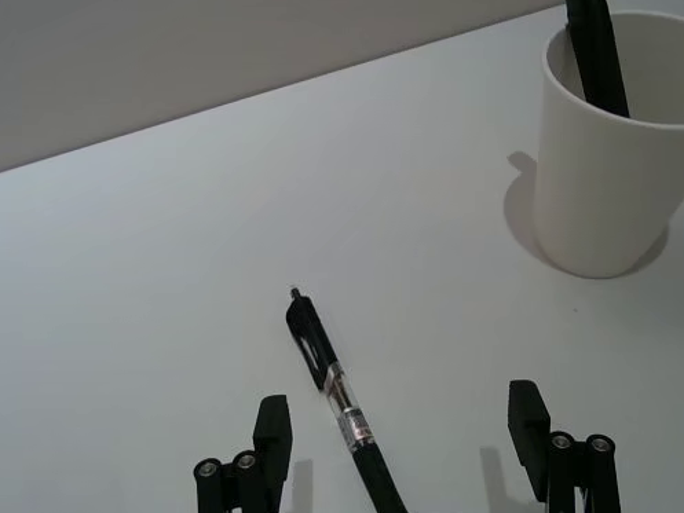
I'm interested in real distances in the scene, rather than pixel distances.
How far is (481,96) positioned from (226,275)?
225 mm

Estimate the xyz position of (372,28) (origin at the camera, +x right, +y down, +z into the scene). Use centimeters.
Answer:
(2.4, -17.8, 41.3)

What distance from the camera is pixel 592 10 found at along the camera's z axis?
0.218 m

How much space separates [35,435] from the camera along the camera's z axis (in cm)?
26.0

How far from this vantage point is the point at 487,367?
0.264 metres

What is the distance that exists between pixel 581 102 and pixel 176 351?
22.0 cm

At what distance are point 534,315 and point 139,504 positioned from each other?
204 millimetres

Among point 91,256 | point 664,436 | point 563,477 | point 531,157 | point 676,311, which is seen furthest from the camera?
point 531,157

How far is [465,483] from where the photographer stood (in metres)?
0.235

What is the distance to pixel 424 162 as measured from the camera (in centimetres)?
35.0

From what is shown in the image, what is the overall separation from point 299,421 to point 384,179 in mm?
159

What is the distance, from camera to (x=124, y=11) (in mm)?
338

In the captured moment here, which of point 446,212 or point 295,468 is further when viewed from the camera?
point 446,212

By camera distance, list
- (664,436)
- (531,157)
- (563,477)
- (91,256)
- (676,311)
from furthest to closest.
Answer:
(531,157)
(91,256)
(676,311)
(664,436)
(563,477)

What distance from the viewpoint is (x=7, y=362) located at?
11.13 inches

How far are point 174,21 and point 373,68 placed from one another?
0.494 ft

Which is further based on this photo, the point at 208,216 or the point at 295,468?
the point at 208,216

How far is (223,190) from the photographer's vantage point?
34.6 cm

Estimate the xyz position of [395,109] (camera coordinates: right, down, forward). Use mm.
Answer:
(39, -106, 386)

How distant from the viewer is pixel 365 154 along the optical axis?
0.357 metres

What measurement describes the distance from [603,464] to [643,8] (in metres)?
0.449

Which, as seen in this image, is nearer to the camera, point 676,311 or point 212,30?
point 676,311

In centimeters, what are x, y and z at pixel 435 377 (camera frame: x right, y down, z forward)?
(4.5, 5.8, 26.3)
